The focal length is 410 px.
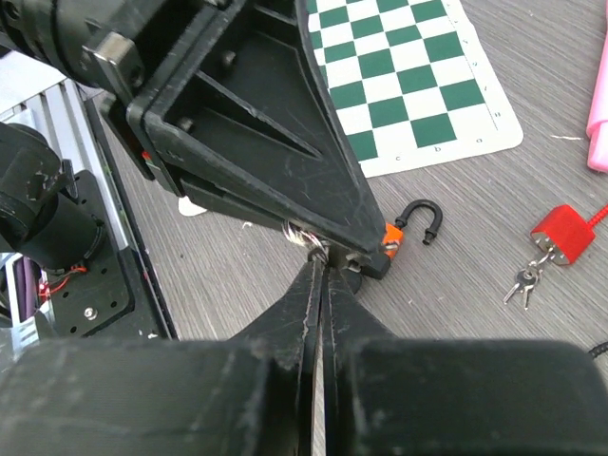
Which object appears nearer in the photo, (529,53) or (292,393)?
(292,393)

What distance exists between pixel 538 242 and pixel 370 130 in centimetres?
18.9

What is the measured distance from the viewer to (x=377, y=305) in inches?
12.38

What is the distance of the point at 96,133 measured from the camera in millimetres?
522

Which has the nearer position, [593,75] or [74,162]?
[593,75]

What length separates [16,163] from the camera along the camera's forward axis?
12.42 inches

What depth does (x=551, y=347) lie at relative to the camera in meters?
0.033

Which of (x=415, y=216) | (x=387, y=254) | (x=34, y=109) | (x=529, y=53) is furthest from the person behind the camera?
(x=34, y=109)

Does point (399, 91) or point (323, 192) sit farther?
point (399, 91)

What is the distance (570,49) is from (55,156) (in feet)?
1.583

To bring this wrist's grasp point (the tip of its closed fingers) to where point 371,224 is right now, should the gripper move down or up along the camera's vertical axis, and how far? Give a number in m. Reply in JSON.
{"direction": "up", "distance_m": 0.018}

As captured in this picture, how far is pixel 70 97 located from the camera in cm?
57.5

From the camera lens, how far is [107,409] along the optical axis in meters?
0.032

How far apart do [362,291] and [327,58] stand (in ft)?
0.953

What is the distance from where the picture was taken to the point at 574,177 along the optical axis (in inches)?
12.70

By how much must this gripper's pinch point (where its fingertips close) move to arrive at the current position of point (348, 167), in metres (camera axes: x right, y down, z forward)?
(0.009, -0.038, -0.007)

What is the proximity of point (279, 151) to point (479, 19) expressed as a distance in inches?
16.51

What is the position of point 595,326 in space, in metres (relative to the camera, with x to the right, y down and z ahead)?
(0.198, 0.067, 0.265)

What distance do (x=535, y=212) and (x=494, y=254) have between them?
5.0cm

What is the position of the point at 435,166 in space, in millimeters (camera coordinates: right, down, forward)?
(119, -55, 364)

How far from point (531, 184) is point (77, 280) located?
415 mm

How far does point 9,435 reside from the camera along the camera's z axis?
31 millimetres

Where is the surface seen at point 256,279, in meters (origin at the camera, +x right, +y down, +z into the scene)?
(-0.040, 0.044, 0.356)

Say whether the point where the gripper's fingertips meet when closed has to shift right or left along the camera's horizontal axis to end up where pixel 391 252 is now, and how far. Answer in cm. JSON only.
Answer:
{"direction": "right", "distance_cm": 6.3}

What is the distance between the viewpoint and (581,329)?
26.7 cm

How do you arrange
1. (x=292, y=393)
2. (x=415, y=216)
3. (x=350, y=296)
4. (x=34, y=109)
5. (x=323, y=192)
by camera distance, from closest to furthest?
(x=292, y=393), (x=350, y=296), (x=323, y=192), (x=415, y=216), (x=34, y=109)

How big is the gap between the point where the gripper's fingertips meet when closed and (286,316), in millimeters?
55
